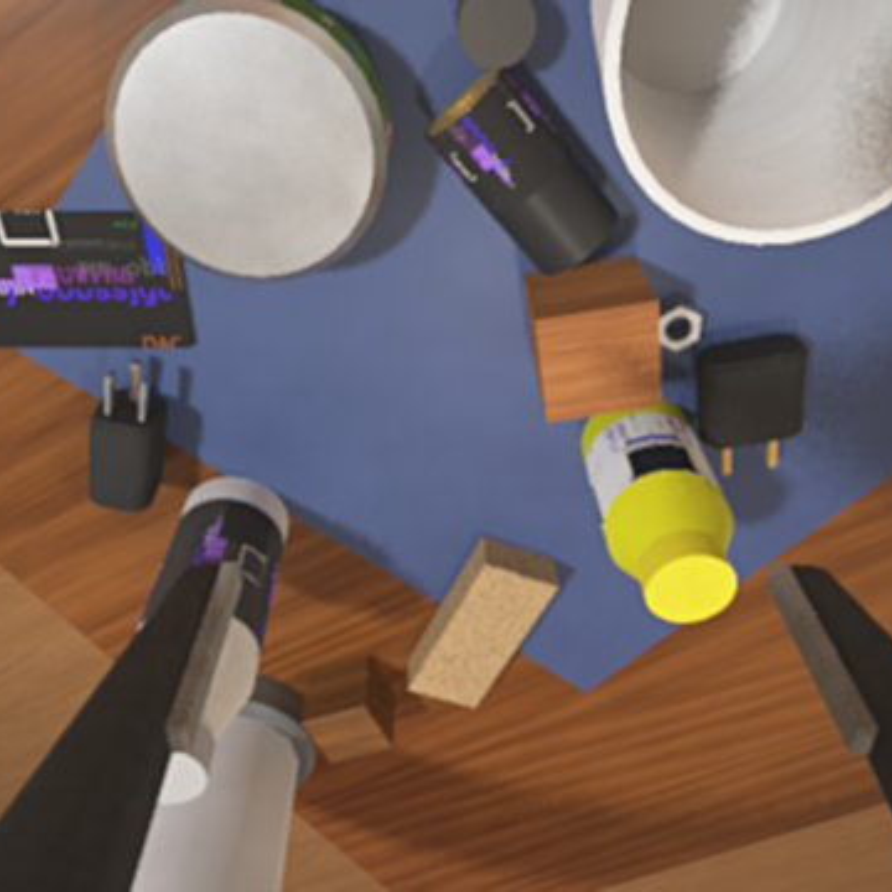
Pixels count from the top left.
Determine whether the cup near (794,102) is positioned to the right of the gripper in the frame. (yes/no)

Yes

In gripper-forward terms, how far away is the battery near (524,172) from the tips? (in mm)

165 mm

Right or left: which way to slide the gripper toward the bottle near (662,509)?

Right

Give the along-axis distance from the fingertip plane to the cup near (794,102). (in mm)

157 mm

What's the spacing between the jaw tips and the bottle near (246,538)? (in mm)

225 mm

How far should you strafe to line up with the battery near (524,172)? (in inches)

0.6 in to the right

